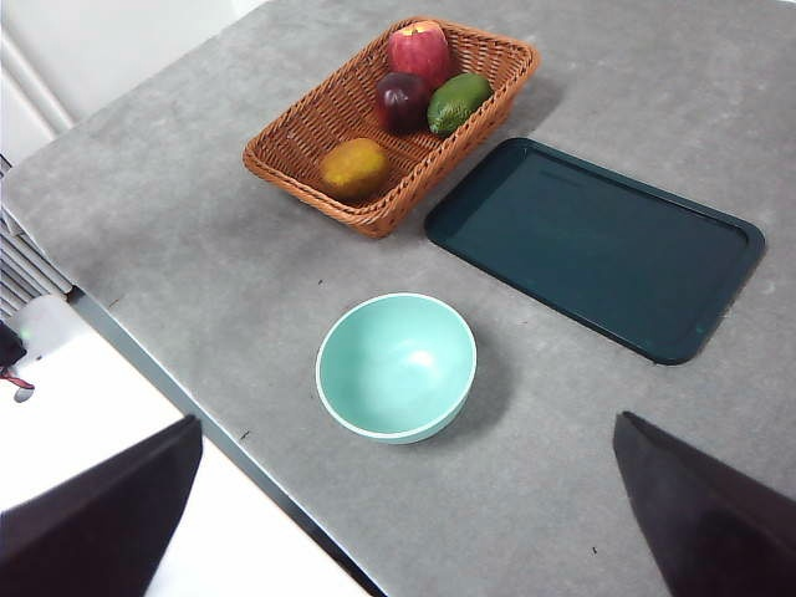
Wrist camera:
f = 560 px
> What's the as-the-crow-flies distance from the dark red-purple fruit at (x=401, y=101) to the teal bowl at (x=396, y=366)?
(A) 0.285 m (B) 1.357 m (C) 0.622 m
(A)
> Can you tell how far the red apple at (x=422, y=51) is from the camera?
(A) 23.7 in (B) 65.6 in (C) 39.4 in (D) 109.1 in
(A)
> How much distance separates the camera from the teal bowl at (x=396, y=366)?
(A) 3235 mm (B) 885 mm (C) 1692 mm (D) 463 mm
(D)
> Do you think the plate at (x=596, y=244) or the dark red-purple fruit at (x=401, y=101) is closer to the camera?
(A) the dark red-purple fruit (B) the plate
(B)
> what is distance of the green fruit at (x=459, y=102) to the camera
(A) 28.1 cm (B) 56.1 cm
(B)
